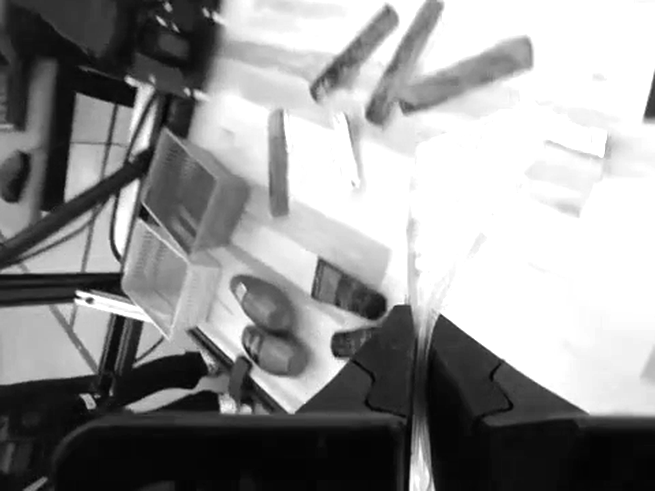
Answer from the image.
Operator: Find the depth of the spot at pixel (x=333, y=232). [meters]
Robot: Approximately 0.483 m
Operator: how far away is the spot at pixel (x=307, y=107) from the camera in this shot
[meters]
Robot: Approximately 0.515 m
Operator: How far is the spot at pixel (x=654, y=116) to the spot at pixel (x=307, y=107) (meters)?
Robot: Approximately 0.346 m
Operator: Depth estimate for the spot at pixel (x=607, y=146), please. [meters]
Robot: Approximately 0.302 m
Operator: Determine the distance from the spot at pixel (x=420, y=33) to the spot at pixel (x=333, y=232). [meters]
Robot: Approximately 0.216 m
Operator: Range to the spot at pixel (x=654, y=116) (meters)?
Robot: Approximately 0.284 m
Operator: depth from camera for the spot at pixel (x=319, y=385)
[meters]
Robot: Approximately 0.488 m
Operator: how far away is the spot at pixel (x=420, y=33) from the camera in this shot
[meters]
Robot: Approximately 0.413 m
